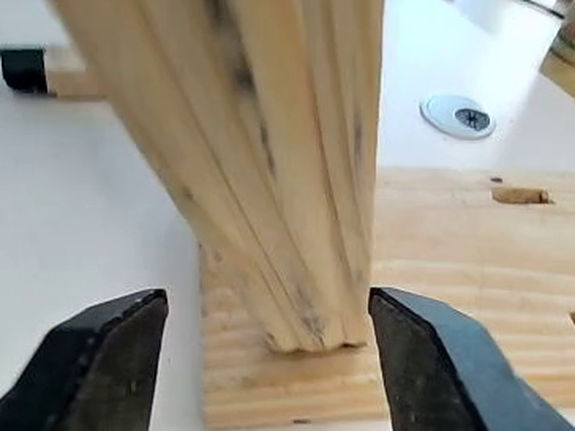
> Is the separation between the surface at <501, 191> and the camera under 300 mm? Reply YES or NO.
YES.
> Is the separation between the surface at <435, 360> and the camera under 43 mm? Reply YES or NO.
NO.
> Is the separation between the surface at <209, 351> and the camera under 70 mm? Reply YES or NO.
NO.
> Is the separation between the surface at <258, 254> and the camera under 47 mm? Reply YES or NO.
NO.
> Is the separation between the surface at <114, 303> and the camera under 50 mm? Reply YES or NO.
NO.
